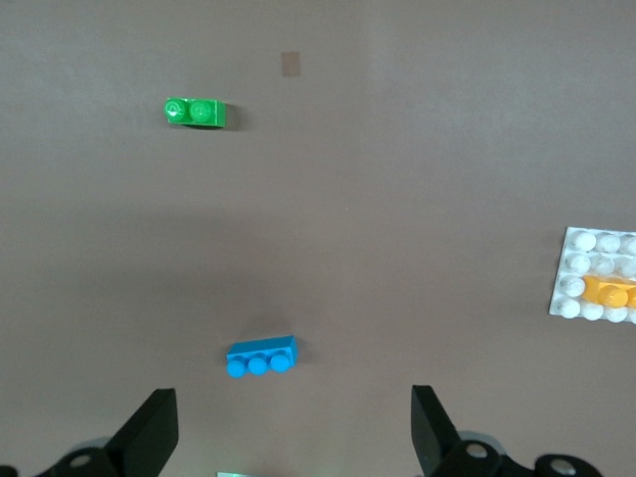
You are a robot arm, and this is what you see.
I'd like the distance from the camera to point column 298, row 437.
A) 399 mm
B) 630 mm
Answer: B
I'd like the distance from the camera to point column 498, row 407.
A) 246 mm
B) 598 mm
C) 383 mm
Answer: B
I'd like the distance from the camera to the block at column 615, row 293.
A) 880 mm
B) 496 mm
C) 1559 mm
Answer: B
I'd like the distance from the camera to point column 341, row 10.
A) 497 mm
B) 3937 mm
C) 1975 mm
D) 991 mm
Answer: A
